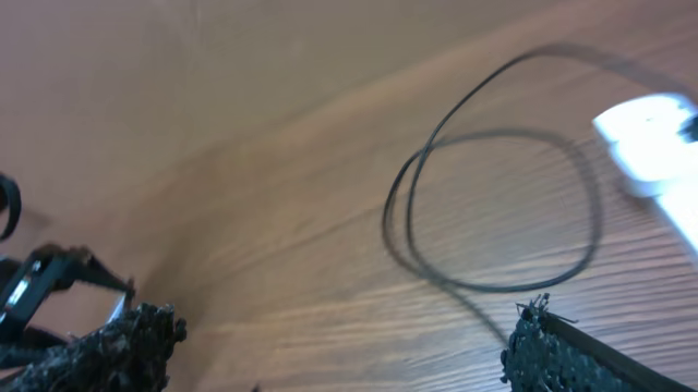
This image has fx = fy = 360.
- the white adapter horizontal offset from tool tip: Right by 27 centimetres.
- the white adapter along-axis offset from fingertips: 26 centimetres.
